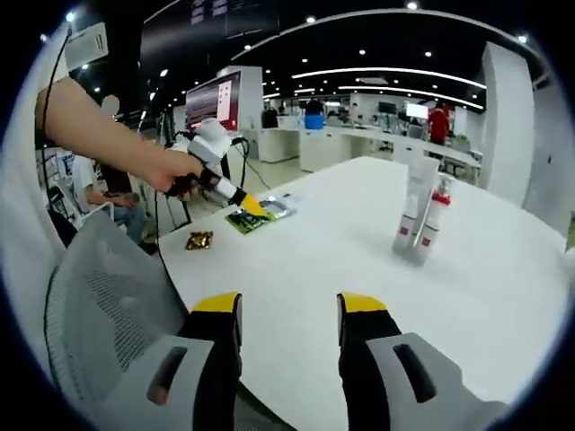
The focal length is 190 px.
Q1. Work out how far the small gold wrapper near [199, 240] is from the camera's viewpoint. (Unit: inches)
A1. 15.3

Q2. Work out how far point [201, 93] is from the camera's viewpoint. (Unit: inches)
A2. 23.2

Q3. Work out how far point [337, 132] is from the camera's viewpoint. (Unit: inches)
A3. 101.0

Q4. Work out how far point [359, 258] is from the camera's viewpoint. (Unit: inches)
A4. 12.7

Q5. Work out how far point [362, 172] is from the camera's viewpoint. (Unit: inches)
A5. 30.4

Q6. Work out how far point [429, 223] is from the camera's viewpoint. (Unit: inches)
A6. 10.0

